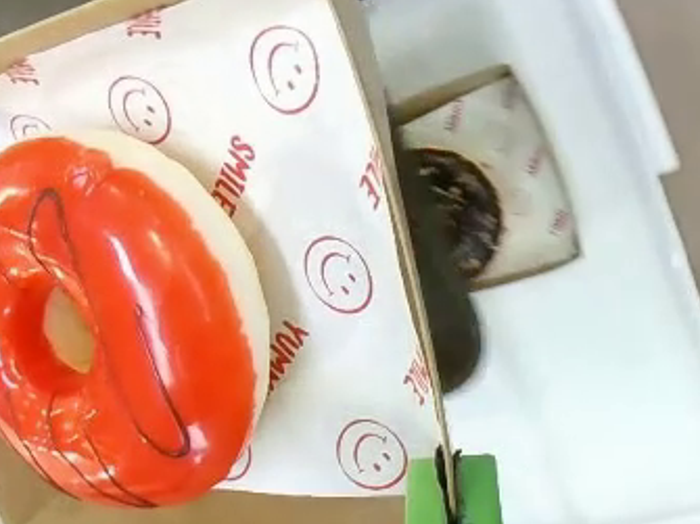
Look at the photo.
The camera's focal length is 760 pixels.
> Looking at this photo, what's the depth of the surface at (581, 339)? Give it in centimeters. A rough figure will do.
~51cm
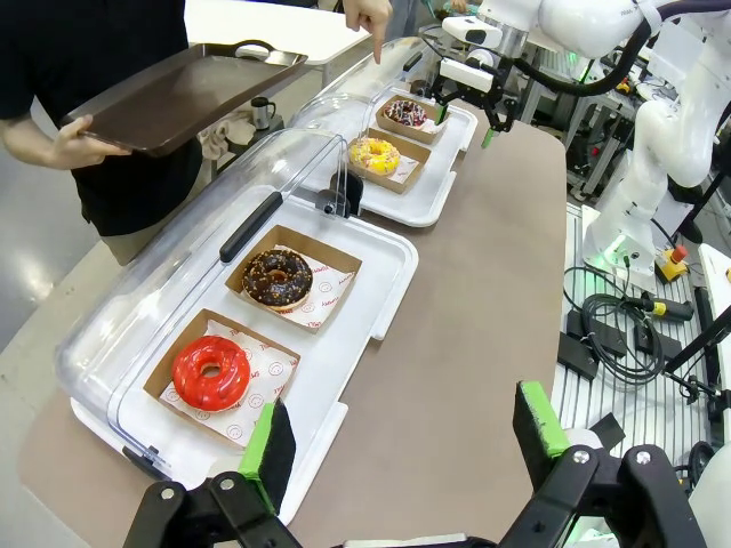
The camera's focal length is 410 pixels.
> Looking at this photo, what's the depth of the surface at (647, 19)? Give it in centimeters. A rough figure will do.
~39cm
